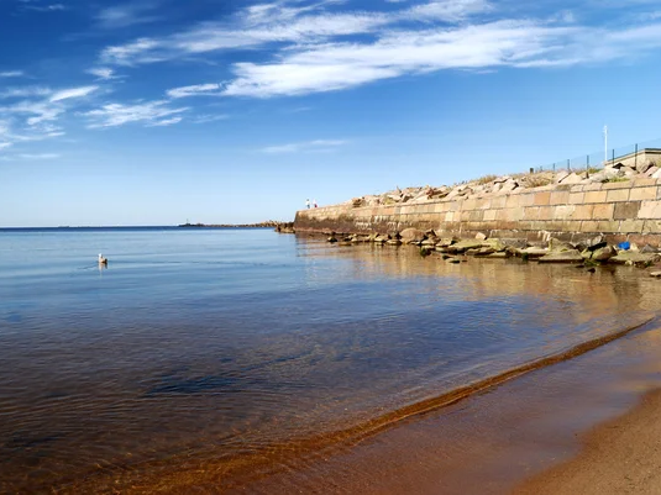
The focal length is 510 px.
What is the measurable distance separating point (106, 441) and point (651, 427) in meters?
3.96

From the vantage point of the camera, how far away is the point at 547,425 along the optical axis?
382 centimetres

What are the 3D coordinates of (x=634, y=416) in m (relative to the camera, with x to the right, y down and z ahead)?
(2.28, 1.27, 3.88)

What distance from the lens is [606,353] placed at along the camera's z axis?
587 cm

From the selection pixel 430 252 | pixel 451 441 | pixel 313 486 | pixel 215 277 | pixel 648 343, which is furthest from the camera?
pixel 430 252

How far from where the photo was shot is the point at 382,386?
4.98 meters

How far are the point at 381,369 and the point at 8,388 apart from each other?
151 inches

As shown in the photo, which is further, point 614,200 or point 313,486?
point 614,200

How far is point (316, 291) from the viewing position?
39.9ft

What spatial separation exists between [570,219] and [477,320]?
551 inches

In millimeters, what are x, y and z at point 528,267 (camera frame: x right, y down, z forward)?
(6451, 649, 16754)

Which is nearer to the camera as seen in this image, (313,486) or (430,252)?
(313,486)

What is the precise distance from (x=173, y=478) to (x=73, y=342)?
453 centimetres

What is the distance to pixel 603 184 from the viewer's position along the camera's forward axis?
61.9ft

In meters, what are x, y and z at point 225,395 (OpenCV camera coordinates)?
(-1.00, 1.41, 4.78)

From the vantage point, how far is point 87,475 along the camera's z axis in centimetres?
329

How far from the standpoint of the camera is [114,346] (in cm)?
673

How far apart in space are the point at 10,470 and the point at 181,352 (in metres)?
3.03

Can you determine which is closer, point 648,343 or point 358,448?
point 358,448

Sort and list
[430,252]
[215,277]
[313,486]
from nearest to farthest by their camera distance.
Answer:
[313,486]
[215,277]
[430,252]

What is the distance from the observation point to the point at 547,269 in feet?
51.8

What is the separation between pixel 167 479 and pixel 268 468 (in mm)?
649

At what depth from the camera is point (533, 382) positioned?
4.93m
